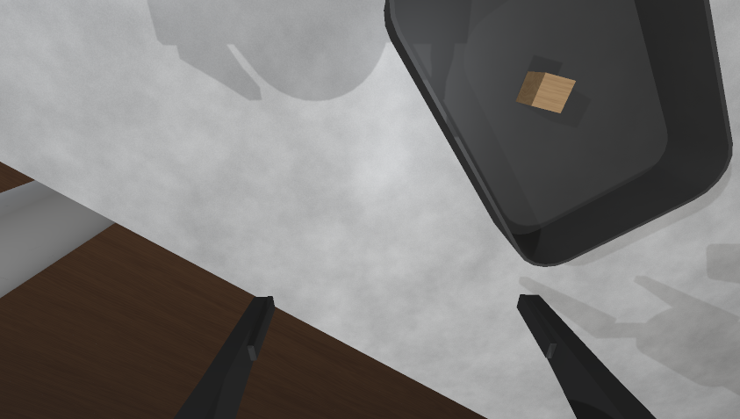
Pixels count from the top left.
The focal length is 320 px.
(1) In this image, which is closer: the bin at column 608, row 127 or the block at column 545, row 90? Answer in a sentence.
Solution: Looking at the bin at column 608, row 127 and the block at column 545, row 90, what sits nearer the lens is the block.
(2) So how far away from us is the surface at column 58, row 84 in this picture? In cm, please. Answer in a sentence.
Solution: From where the picture was taken, the surface at column 58, row 84 is about 23.5 cm away.
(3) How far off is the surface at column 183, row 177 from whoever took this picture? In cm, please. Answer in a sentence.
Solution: The z-distance from the camera to the surface at column 183, row 177 is 26.8 cm.
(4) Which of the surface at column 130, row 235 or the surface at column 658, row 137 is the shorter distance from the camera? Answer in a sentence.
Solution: In the comparison between the surface at column 130, row 235 and the surface at column 658, row 137, the closer to the camera is the surface at column 658, row 137.
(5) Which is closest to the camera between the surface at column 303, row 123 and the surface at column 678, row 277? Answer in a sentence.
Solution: Comparing the surface at column 303, row 123 with the surface at column 678, row 277, the nearer to the camera is the surface at column 303, row 123.
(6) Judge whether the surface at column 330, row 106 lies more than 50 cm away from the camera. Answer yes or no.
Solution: no
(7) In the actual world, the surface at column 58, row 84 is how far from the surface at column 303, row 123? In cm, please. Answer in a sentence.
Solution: The distance separating the surface at column 58, row 84 and the surface at column 303, row 123 is roughly 18.1 cm.
